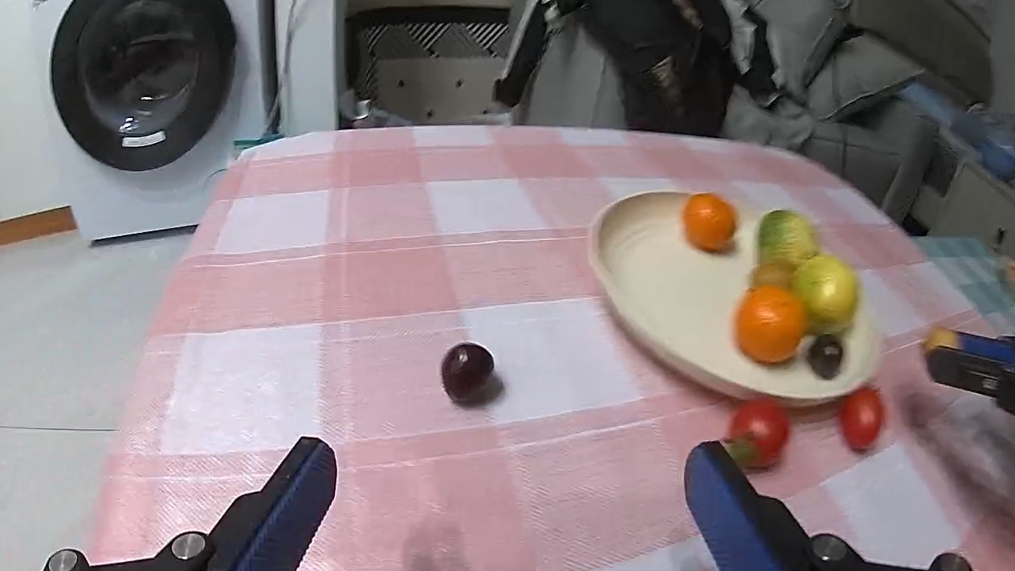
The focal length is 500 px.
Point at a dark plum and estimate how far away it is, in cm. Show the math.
Position in the image: (468, 373)
Endpoints: (467, 343), (467, 401)
Span in pixels = 401 - 343 = 58 px
Physical span ≈ 2.6 cm
Distance from the camera = focal length × physical span / span in pixels = 500 × 2.6 / 58 = 22.4 cm
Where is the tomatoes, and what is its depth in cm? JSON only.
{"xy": [761, 431], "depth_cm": 18.8}
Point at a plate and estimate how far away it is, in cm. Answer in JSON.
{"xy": [645, 263], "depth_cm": 30.8}
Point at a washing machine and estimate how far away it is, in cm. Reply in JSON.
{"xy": [147, 62], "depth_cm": 86.9}
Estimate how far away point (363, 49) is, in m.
1.331
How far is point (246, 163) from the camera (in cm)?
37.9
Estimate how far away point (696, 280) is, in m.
0.303
